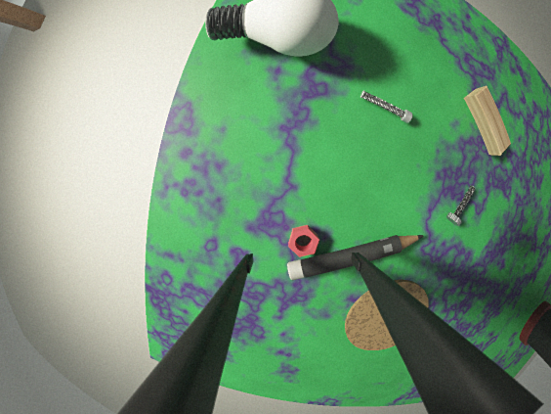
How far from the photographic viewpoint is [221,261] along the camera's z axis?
177mm

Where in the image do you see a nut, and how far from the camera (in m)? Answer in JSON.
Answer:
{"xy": [307, 248], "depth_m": 0.163}

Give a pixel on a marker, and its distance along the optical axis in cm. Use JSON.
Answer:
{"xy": [345, 256], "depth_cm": 15.5}

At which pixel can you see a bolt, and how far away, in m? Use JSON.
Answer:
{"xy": [388, 107], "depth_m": 0.135}

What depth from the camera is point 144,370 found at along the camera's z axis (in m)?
1.42

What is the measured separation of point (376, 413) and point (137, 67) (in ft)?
10.69

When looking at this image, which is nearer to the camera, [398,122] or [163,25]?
[398,122]

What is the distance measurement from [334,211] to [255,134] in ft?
0.26

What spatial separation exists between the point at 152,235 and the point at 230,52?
162 mm

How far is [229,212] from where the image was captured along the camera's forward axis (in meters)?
0.17

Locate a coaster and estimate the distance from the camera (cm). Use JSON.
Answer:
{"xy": [370, 323], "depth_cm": 17.7}

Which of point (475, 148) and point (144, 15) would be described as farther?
point (144, 15)

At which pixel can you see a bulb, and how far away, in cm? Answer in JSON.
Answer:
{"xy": [279, 21], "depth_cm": 9.5}

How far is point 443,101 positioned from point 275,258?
0.19 meters

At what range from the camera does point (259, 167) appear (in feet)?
0.52

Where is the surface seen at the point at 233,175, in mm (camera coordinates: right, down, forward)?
(-30, -23, 162)

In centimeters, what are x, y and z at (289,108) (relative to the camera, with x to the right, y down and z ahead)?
(0.9, -6.9, 14.8)

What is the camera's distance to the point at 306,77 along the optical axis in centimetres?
14.2

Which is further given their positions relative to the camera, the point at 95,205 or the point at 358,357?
the point at 95,205

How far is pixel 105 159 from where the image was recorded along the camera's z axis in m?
1.03

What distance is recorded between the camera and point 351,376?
200 millimetres

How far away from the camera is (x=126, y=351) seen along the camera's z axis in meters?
1.38

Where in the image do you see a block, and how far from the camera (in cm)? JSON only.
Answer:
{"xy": [488, 120], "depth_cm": 11.7}
